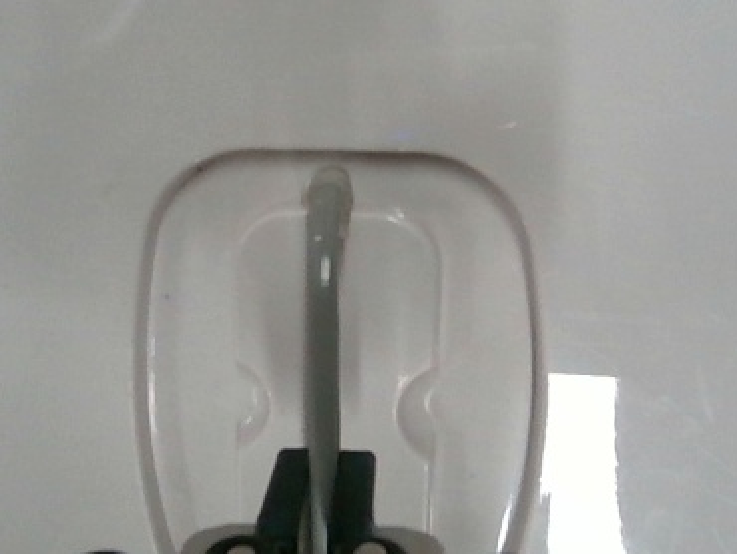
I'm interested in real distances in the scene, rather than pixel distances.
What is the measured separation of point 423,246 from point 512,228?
20 mm

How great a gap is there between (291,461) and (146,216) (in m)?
0.07

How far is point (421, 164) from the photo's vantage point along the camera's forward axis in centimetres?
17.0

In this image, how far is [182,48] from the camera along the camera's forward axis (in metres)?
0.17

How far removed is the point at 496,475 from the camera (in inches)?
7.27

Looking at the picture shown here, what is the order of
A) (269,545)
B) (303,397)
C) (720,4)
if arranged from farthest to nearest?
(303,397), (720,4), (269,545)

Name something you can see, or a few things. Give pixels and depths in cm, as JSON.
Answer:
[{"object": "thin upright handle", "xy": [323, 321], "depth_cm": 17.5}]

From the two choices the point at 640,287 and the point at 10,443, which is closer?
the point at 640,287

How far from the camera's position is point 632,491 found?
0.18 metres

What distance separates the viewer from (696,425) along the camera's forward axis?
175mm

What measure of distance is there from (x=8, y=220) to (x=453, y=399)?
0.369ft

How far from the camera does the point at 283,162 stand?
173 millimetres

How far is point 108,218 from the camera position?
17.9 centimetres

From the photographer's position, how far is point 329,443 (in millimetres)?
166

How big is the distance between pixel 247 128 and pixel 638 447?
11.4 centimetres

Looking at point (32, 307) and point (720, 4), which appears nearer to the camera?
point (720, 4)

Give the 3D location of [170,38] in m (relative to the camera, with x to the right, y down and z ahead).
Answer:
(-0.044, -0.052, 0.167)

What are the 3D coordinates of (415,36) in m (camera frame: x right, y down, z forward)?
(0.010, -0.051, 0.162)
